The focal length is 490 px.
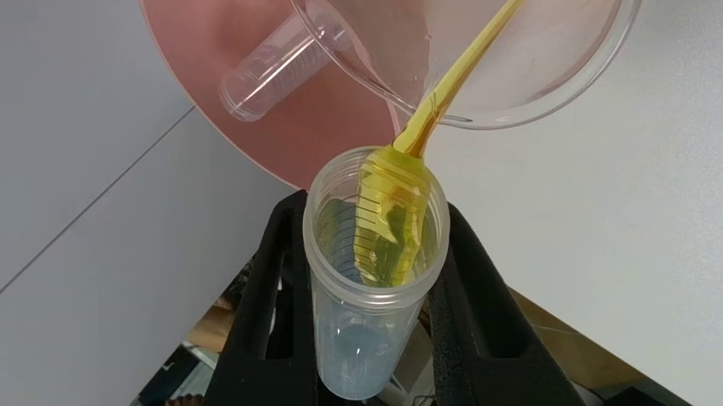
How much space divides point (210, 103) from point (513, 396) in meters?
0.254

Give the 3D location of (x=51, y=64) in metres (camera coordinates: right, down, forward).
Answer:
(-0.183, -0.082, 0.278)

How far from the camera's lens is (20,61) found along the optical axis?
0.260m

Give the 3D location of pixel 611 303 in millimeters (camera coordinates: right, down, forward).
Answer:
(168, 68, 338)

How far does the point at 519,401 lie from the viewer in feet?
0.231

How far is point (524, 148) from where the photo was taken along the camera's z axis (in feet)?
0.911

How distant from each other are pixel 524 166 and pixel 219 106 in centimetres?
18.0

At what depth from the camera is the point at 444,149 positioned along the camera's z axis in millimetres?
319

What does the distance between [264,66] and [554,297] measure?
26.8cm

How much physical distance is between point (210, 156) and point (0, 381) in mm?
278

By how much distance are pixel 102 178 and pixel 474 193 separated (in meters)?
0.282

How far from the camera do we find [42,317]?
394mm

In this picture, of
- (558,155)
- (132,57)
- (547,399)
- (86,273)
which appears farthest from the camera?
(86,273)

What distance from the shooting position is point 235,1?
263 mm

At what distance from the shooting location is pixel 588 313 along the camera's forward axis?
0.363 metres

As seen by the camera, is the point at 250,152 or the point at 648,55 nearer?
the point at 648,55

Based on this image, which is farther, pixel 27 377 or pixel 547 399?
pixel 27 377

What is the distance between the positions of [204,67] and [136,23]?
0.291 feet

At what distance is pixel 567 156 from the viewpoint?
26.5 cm

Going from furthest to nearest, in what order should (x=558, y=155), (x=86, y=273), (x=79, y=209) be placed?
1. (x=86, y=273)
2. (x=79, y=209)
3. (x=558, y=155)

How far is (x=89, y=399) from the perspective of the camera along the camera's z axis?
53.8cm

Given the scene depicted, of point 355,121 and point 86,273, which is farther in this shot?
point 86,273

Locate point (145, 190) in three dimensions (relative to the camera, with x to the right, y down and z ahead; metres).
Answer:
(-0.196, -0.011, 0.431)
